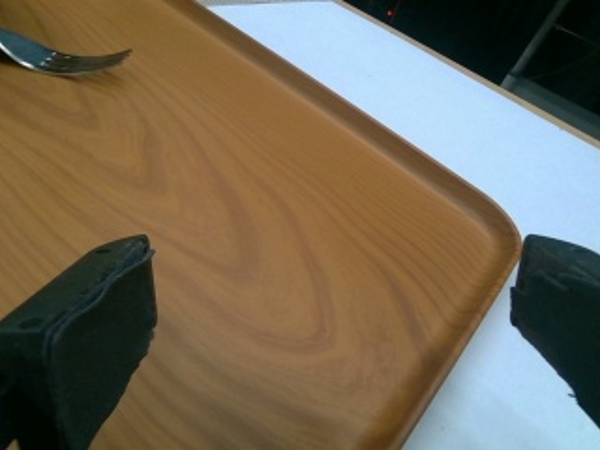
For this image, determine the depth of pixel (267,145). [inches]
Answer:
It's roughly 8.5 in from the lens.
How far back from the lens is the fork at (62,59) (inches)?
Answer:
8.3 in or so.
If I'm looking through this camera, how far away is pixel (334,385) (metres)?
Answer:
Around 0.130 m.
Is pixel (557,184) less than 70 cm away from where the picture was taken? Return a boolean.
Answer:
true
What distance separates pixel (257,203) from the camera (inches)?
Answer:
It's 7.1 in away.
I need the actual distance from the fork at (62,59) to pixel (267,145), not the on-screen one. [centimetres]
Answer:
About 11.6 cm apart.
